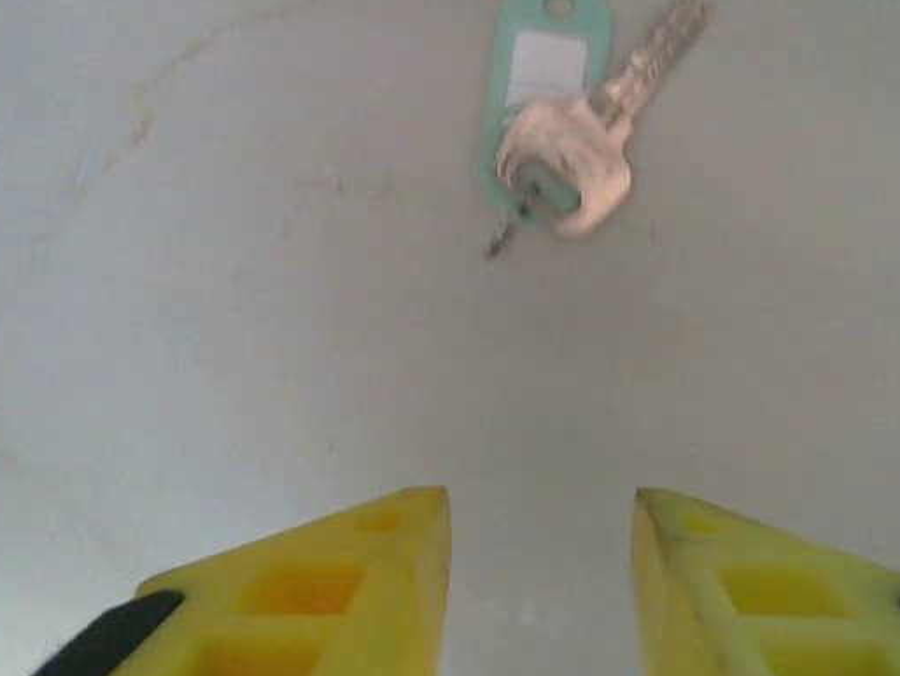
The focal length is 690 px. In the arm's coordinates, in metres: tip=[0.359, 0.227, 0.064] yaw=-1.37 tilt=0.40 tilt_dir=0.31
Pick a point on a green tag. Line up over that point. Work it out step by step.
Green tag: pixel (557, 20)
Going straight down, the gripper lands at: (551, 421)
Error right in the image: about 0.000 m
Error up in the image: about 0.081 m
Image right, in the arm's axes = (cos(yaw), sin(yaw)) = (cos(-1.37), sin(-1.37)) = (0.199, -0.980)
Image up, in the arm's axes = (-sin(yaw), cos(yaw)) = (0.980, 0.199)
Move = error right * image right + error up * image up = 0.000 * (0.199, -0.980) + 0.081 * (0.980, 0.199) = (0.079, 0.016) m
Goal = tip + move = (0.359, 0.227) + (0.079, 0.016) = (0.438, 0.243) m
Length of the move = sqrt(0.079^2 + 0.016^2) = 0.081 m
Already lined up (within 0.02 m)? 0.081 >= 0.02, so no
